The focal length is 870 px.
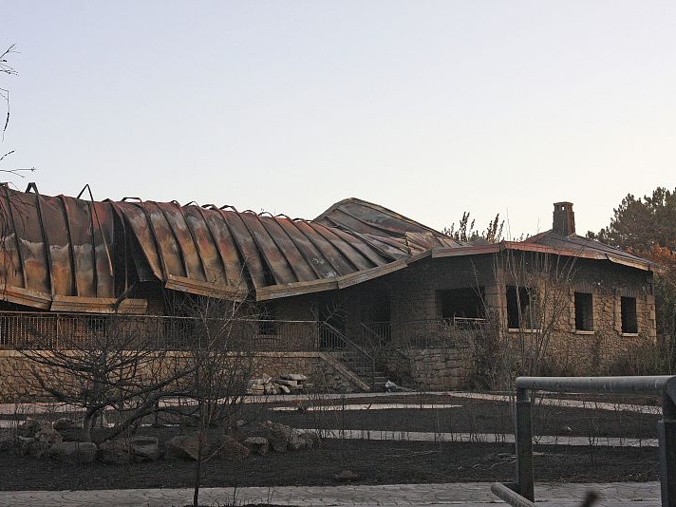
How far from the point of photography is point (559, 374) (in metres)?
21.7

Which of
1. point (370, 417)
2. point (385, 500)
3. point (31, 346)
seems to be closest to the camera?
point (385, 500)

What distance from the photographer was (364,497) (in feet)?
23.6

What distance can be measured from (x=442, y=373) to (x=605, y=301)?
24.2ft

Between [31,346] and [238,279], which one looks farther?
[238,279]

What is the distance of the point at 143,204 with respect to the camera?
26419 millimetres

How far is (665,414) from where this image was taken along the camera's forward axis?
250 cm

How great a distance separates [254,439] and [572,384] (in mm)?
6645

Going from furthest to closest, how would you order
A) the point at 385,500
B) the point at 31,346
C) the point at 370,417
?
the point at 31,346 → the point at 370,417 → the point at 385,500

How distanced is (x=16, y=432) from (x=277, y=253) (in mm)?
17209

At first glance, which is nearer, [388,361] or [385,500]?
[385,500]

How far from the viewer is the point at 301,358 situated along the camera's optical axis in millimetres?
24605

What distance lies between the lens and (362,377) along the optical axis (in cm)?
2465

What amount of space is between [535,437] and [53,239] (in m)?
16.6

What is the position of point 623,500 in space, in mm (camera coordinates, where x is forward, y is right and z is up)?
(6872, 2273, -1971)

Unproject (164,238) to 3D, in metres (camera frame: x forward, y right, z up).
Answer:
(25.13, -5.02, 0.43)

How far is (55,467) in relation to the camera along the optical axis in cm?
892

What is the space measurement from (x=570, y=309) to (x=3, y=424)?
17477mm

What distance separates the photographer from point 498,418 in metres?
14.0

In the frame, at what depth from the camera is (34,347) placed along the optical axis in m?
19.1

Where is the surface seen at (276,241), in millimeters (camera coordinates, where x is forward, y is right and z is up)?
(27693, -1958, 379)

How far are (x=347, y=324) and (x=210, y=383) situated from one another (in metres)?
20.7

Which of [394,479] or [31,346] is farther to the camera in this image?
[31,346]
